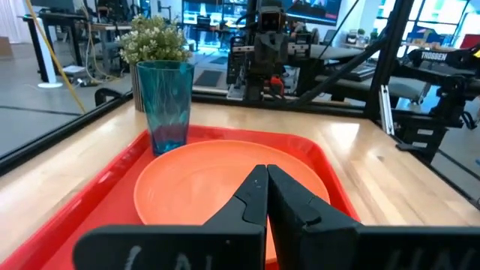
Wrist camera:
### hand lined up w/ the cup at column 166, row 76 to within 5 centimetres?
no

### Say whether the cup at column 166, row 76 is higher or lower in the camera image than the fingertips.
higher

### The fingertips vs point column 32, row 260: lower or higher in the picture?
higher

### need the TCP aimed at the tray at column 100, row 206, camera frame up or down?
down

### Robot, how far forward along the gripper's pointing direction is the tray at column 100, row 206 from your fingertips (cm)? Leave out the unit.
16.6

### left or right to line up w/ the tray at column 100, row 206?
left

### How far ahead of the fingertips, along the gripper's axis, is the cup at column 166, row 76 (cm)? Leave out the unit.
27.8

